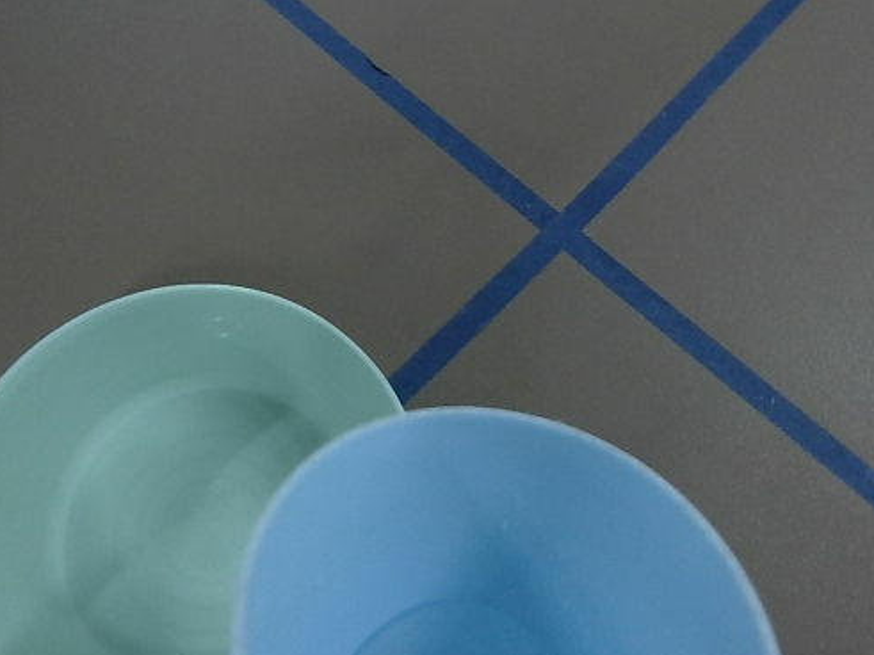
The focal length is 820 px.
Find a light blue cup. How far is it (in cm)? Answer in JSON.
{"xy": [467, 565], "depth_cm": 17.7}
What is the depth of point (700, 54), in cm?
32.0
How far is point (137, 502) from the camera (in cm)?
24.2
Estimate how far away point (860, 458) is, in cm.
25.9
